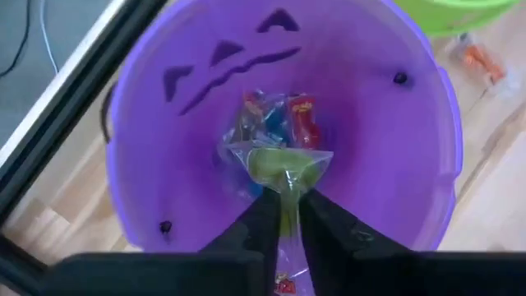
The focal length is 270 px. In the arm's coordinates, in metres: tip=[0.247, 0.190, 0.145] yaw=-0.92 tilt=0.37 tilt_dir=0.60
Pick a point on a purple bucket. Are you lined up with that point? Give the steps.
Purple bucket: at (327, 48)
Where the gripper would land: (273, 173)
Offset right in the picture ≈ 0.034 m
Offset up in the picture ≈ 0.090 m
Picture right, in the arm's axes = (cos(yaw), sin(yaw)) = (cos(-0.92), sin(-0.92)) = (0.606, -0.796)
Picture up, in the arm's axes = (-sin(yaw), cos(yaw)) = (0.796, 0.606)
Move = offset right * picture right + offset up * picture up = 0.034 * (0.606, -0.796) + 0.090 * (0.796, 0.606) = (0.092, 0.027) m
Target = tip + move = (0.247, 0.190) + (0.092, 0.027) = (0.339, 0.217) m
Distance to move = sqrt(0.092^2 + 0.027^2) = 0.096 m
Lined up (within 0.02 m)? 0.096 >= 0.02, so no
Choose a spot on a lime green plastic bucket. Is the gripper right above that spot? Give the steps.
Lime green plastic bucket: at (445, 16)
Where the gripper would land: (273, 173)
Offset right in the picture ≈ 0.101 m
Offset up in the picture ≈ 0.101 m
Picture right, in the arm's axes = (cos(yaw), sin(yaw)) = (cos(-0.92), sin(-0.92)) = (0.606, -0.796)
Picture up, in the arm's axes = (-sin(yaw), cos(yaw)) = (0.796, 0.606)
Move = offset right * picture right + offset up * picture up = 0.101 * (0.606, -0.796) + 0.101 * (0.796, 0.606) = (0.142, -0.019) m
Target = tip + move = (0.247, 0.190) + (0.142, -0.019) = (0.389, 0.171) m
Distance to move = sqrt(0.142^2 + (-0.019)^2) = 0.143 m
Lined up (within 0.02 m)? 0.143 >= 0.02, so no
